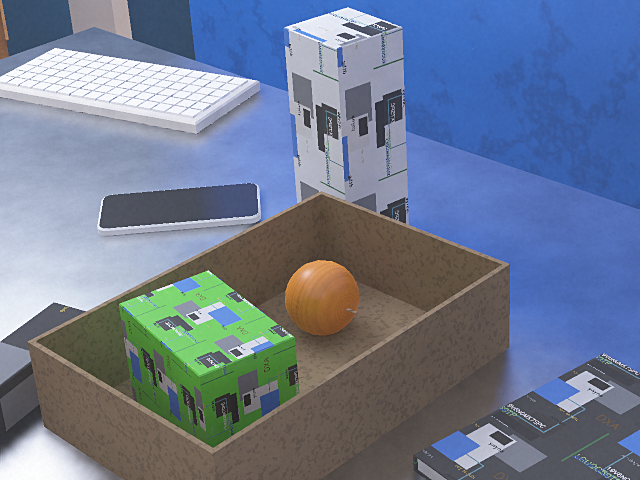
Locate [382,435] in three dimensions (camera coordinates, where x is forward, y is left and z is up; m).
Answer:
(0.956, -0.045, -0.140)

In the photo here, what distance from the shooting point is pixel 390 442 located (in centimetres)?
94.9

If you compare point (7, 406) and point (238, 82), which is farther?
point (238, 82)

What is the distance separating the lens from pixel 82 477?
93.5cm

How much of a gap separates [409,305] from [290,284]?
11.1 cm

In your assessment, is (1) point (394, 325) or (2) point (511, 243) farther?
(2) point (511, 243)

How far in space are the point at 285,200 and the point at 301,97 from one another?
167mm

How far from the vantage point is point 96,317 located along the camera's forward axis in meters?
0.990

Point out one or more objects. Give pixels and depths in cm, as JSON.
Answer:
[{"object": "phone", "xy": [179, 209], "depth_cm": 126.9}]

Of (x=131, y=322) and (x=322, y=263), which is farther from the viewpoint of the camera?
(x=322, y=263)

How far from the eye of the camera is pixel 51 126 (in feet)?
4.870

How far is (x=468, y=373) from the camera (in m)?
1.013

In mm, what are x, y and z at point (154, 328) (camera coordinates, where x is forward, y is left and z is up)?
(910, 113, -60)

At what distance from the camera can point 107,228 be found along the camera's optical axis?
1.245m

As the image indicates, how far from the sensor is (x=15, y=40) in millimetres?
3492

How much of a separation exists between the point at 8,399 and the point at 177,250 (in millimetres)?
276

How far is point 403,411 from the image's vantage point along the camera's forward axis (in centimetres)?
96.6

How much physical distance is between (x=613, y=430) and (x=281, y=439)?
0.763 ft
